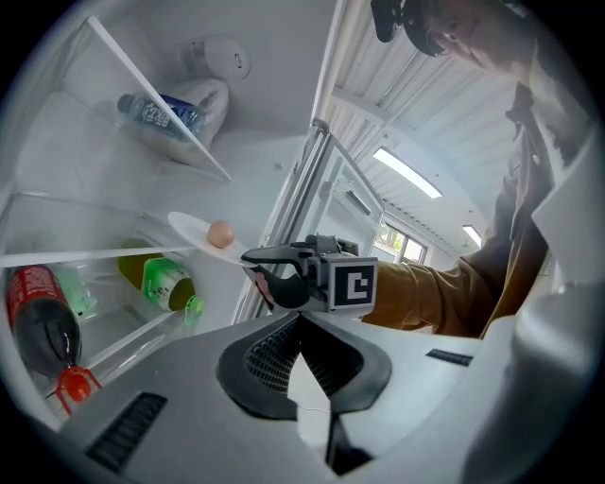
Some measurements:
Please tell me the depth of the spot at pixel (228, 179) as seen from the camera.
Approximately 13.4 inches.

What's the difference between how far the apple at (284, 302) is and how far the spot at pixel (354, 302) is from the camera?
I don't see an apple.

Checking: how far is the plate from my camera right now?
I'd say 6.8 inches.

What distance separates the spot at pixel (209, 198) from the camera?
13.5 inches.

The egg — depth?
I'd estimate 7.5 inches.

